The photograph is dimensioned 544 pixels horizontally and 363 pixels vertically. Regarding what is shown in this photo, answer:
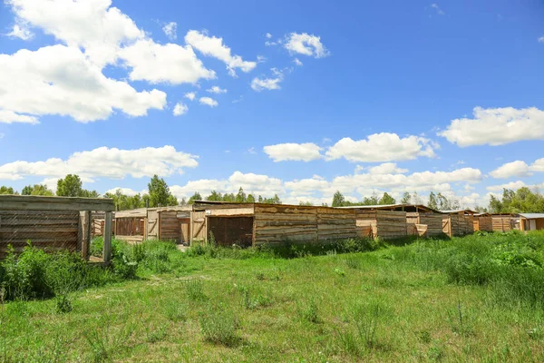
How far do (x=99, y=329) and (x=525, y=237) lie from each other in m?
25.6

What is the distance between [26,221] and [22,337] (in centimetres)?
578

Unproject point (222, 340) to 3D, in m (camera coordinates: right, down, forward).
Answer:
(-0.73, 2.35, 5.13)

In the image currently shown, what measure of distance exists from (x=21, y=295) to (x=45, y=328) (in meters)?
2.28

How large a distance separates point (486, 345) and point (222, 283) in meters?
6.42

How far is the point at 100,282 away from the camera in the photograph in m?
9.28

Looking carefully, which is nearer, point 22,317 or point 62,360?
point 62,360

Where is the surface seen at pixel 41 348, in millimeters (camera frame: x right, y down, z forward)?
(-3104, 2238, 4676)

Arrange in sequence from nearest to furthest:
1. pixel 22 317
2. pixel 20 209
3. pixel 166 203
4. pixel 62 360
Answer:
pixel 62 360 → pixel 22 317 → pixel 20 209 → pixel 166 203

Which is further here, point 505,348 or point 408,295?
point 408,295

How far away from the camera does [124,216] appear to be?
29.4 metres

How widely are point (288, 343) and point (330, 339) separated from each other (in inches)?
24.3

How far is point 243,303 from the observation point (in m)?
7.25

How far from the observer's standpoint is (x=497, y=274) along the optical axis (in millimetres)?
8602

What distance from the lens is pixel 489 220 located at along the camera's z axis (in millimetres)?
43594

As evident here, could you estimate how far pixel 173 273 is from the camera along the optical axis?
11648mm

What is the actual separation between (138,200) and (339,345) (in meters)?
77.2

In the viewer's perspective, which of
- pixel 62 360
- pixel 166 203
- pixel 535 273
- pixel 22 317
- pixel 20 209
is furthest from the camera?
pixel 166 203

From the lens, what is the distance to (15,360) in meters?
4.22

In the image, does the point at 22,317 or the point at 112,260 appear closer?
the point at 22,317

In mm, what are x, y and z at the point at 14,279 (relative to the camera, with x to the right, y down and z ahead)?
(-5850, 2239, 7910)

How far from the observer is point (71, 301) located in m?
6.99

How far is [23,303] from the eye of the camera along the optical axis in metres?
6.86
